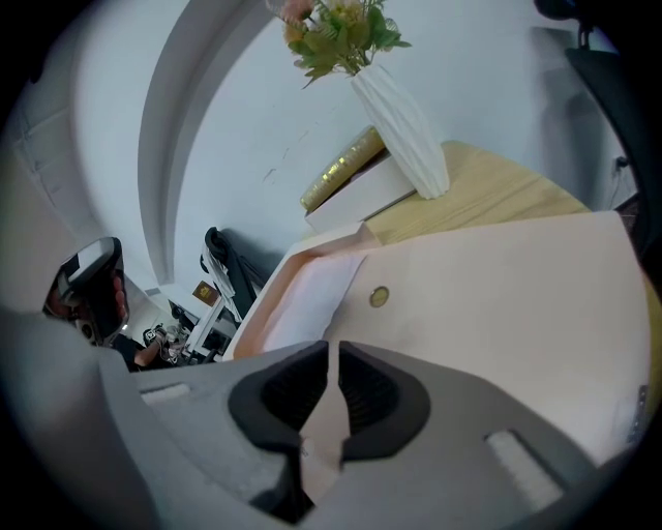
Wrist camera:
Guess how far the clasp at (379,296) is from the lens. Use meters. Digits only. 0.188
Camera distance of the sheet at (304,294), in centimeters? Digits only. 29.1
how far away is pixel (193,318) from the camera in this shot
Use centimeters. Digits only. 189.9
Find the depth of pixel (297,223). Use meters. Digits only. 0.630
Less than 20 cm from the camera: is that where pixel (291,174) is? no
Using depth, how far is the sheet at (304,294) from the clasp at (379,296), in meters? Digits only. 0.152
